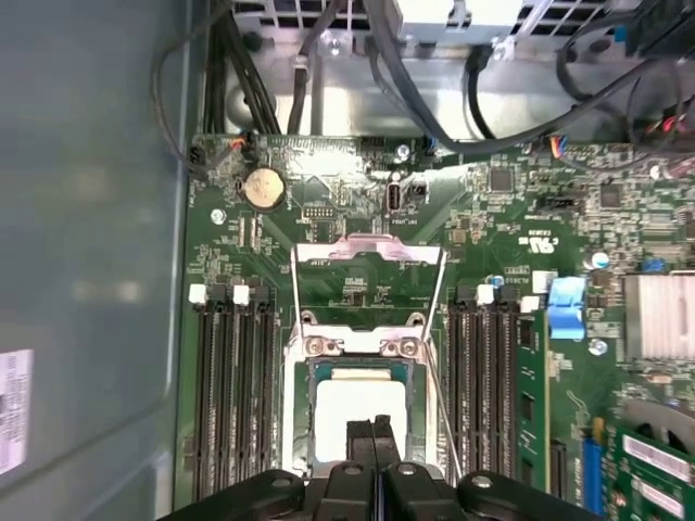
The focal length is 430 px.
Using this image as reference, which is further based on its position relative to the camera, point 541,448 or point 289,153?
point 289,153

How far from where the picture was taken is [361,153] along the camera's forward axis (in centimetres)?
22.5

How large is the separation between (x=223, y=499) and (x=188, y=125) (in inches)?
7.40

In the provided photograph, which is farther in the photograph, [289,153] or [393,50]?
[289,153]

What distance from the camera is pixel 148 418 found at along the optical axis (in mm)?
185

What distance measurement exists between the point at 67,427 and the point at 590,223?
0.24 metres

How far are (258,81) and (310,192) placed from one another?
2.79 inches

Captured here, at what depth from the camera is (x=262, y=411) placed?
21.0 cm

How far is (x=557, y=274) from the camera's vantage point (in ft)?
0.72

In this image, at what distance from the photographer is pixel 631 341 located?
0.21 metres

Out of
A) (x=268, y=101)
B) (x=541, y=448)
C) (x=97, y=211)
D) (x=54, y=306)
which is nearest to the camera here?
(x=54, y=306)

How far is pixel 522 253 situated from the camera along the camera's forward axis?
221 millimetres

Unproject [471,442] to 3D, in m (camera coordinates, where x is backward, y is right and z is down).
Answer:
(-0.210, 0.062, 0.087)

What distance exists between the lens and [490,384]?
0.695 feet

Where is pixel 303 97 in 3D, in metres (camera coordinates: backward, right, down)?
(-0.242, -0.023, -0.095)

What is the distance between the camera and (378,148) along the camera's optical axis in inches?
8.83

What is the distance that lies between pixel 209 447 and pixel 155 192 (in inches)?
4.87

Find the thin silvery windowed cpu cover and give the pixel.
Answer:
(369, 253)
